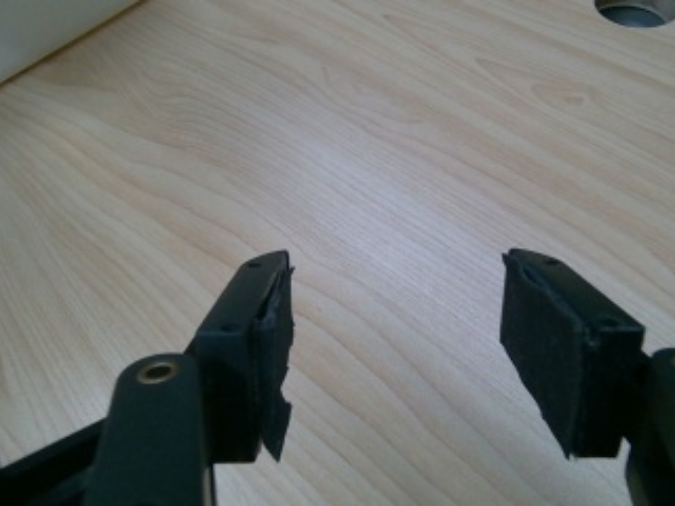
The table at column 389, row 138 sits 25cm from the camera.
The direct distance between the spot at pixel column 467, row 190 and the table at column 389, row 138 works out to 5cm.
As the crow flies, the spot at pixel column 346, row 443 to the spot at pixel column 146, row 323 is 11cm.
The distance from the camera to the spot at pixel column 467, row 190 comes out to 22cm.
